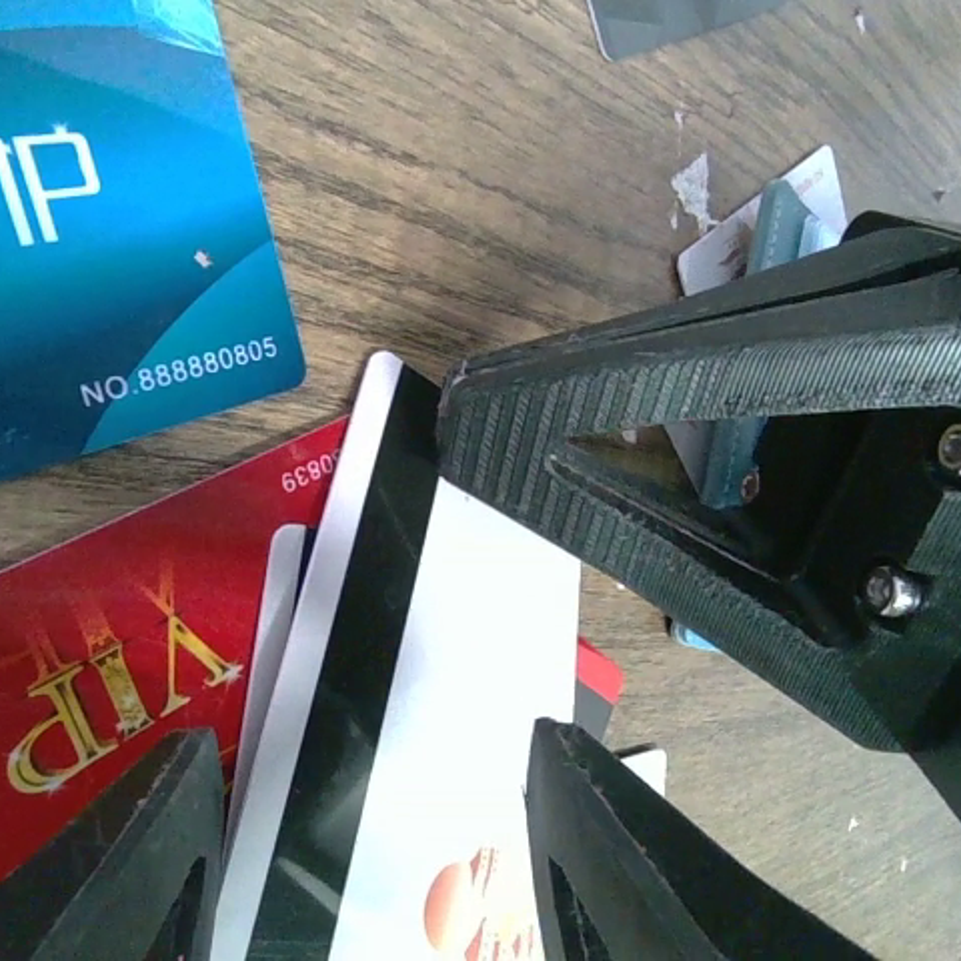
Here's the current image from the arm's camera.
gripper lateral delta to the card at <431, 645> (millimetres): right: 9
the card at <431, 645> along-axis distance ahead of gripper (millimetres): 27
